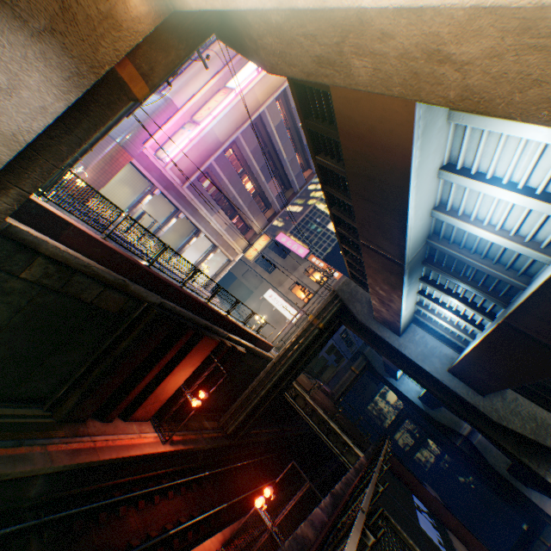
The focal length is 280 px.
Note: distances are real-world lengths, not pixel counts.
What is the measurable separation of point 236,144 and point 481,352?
905 inches

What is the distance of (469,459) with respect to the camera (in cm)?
4619

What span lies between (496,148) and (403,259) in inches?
178

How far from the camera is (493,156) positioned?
636cm

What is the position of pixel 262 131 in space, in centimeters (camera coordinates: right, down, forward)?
(-123, -1327, 2536)

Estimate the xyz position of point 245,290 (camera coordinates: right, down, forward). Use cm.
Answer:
(-493, 250, 4572)

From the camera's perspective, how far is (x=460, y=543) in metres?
18.3

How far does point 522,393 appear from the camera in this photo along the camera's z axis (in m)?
15.4

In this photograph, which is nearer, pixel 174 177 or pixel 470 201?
pixel 470 201

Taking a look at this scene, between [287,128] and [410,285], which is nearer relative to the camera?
[410,285]

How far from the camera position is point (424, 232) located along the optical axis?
9.78 metres

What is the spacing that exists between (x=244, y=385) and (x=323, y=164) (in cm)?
1897

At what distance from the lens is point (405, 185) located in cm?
693

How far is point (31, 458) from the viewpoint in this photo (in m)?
9.51

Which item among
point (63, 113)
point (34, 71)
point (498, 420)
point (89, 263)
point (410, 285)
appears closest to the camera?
point (34, 71)

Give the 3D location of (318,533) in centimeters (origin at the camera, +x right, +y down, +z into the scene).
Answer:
(97, 586, 626)

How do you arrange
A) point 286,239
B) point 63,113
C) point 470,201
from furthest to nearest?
1. point 286,239
2. point 470,201
3. point 63,113

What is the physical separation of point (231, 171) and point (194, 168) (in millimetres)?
3412

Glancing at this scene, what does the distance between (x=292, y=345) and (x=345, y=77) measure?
19689 mm

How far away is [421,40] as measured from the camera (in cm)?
343

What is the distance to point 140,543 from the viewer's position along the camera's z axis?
11188 millimetres

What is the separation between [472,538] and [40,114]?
30.7 meters

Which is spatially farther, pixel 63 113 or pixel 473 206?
pixel 473 206
